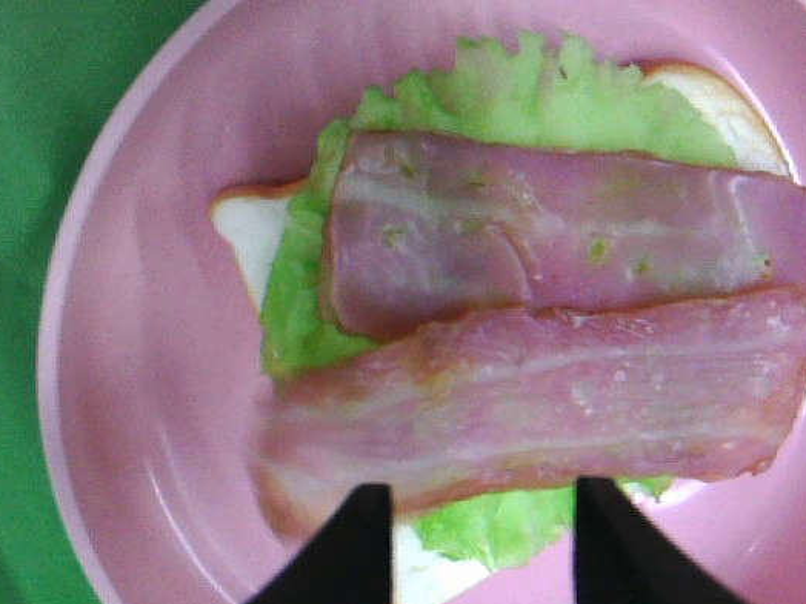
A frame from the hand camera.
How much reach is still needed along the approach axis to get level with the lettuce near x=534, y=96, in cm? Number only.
6.4

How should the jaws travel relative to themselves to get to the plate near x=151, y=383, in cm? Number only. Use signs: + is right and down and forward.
[-7.0, -0.4, 5.0]

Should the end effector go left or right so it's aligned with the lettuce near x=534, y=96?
right

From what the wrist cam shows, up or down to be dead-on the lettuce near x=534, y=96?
up

